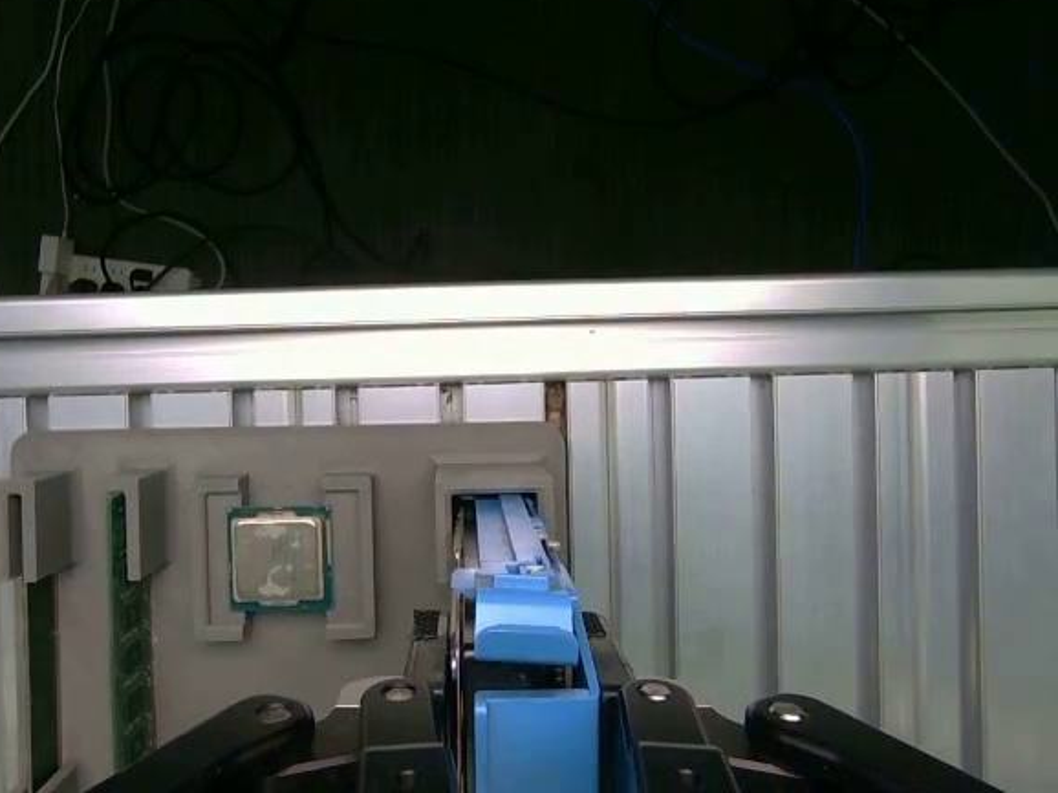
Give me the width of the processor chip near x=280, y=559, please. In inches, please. Around 1.4 in.
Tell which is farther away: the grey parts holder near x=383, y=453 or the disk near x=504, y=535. The grey parts holder.
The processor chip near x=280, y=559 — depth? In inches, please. Around 10.1 in.
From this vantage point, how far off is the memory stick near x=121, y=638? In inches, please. Around 9.7 in.
